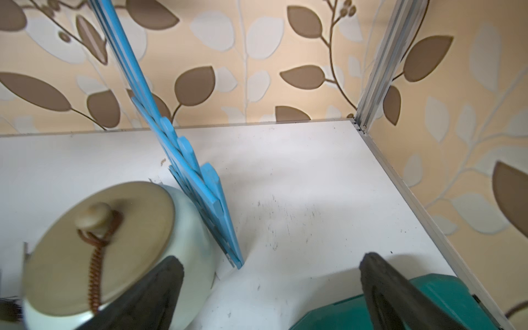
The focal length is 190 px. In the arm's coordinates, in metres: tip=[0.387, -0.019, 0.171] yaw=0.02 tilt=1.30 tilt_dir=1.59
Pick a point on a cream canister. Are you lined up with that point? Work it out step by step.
Cream canister: pixel (100, 251)
Spot straight below the gripper: (268, 327)
Offset right in the image ≈ -0.123 m
Offset up in the image ≈ 0.021 m
Image right, in the arm's axes = (cos(yaw), sin(yaw)) = (cos(0.02), sin(0.02)) = (1.000, 0.020)
Image up, in the arm's axes = (-sin(yaw), cos(yaw)) = (-0.020, 1.000)
Move = offset right * image right + offset up * image up = -0.123 * (1.000, 0.020) + 0.021 * (-0.020, 1.000) = (-0.123, 0.019) m
Goal = tip + move = (0.387, -0.019) + (-0.123, 0.019) = (0.264, 0.000) m
Length of the move = sqrt((-0.123)^2 + 0.019^2) = 0.124 m
Lined up (within 0.02 m)? 0.124 >= 0.02, so no
